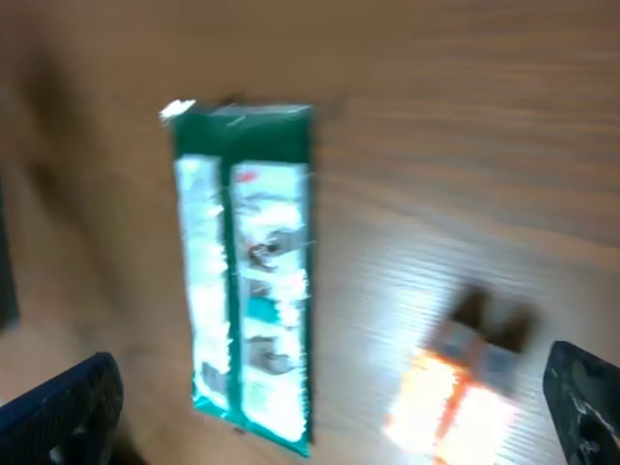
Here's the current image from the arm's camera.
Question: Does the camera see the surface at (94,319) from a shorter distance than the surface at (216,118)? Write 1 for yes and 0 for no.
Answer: 0

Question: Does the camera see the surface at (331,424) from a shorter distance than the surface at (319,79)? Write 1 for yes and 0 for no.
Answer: 0

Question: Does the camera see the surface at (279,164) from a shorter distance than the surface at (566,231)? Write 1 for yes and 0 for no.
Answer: 0

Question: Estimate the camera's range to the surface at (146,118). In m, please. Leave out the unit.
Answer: 0.392

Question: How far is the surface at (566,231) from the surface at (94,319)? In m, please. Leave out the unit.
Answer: 0.514

